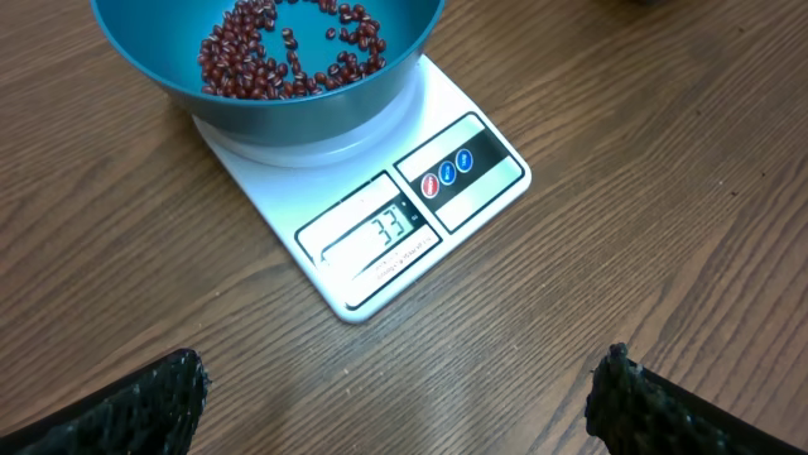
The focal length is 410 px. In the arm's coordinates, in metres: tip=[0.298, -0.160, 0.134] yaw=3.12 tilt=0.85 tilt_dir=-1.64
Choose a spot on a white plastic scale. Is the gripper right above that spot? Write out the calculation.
White plastic scale: pixel (369, 215)
Going straight down, the gripper lands at: (388, 386)
Error right in the image ≈ -0.014 m
Error up in the image ≈ 0.093 m
Image right, in the arm's axes = (cos(yaw), sin(yaw)) = (cos(3.12), sin(3.12)) = (-1.000, 0.022)
Image up, in the arm's axes = (-sin(yaw), cos(yaw)) = (-0.022, -1.000)
Move = error right × image right + error up × image up = -0.014 × (-1.000, 0.022) + 0.093 × (-0.022, -1.000) = (0.012, -0.093) m
Target = tip + move = (0.298, -0.160) + (0.012, -0.093) = (0.310, -0.253) m
Distance to move = √(0.012² + (-0.093)²) = 0.094 m
Lined up (within 0.02 m)? 0.094 ≥ 0.02, so no
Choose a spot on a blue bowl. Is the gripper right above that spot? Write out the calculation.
Blue bowl: pixel (155, 29)
Going straight down, the gripper lands at: (388, 386)
Error right in the image ≈ -0.129 m
Error up in the image ≈ 0.172 m
Image right, in the arm's axes = (cos(yaw), sin(yaw)) = (cos(3.12), sin(3.12)) = (-1.000, 0.022)
Image up, in the arm's axes = (-sin(yaw), cos(yaw)) = (-0.022, -1.000)
Move = error right × image right + error up × image up = -0.129 × (-1.000, 0.022) + 0.172 × (-0.022, -1.000) = (0.125, -0.175) m
Target = tip + move = (0.298, -0.160) + (0.125, -0.175) = (0.423, -0.335) m
Distance to move = √(0.125² + (-0.175)²) = 0.215 m
Lined up (within 0.02 m)? 0.215 ≥ 0.02, so no
